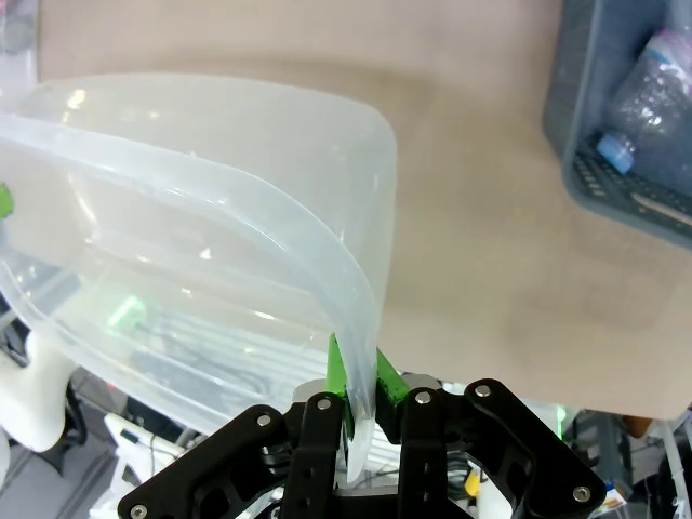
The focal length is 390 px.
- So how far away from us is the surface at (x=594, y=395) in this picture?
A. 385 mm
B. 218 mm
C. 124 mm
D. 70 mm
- A. 385 mm
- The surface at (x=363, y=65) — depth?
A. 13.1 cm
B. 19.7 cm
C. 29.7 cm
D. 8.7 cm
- C. 29.7 cm
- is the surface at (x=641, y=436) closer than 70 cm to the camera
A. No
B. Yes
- A. No
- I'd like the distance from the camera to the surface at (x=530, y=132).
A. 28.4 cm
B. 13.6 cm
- A. 28.4 cm
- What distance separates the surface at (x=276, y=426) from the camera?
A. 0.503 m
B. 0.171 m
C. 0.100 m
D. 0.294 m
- C. 0.100 m
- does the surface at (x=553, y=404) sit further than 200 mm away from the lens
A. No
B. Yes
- B. Yes
